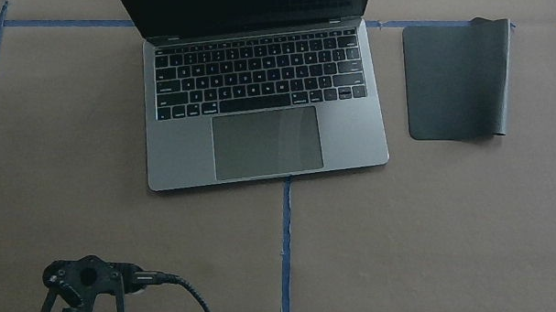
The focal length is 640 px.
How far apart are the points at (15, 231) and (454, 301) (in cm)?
54.4
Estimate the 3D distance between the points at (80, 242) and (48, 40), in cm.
28.7
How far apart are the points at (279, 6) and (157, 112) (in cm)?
22.2
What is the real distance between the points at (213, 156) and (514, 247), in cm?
39.2
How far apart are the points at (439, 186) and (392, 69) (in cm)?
17.0
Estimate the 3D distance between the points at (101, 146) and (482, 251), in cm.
50.0
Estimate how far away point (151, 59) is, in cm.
86.8
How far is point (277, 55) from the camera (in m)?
0.866
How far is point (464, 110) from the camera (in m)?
0.852
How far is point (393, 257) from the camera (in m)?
0.789
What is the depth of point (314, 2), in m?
0.897
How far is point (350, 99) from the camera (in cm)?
84.8
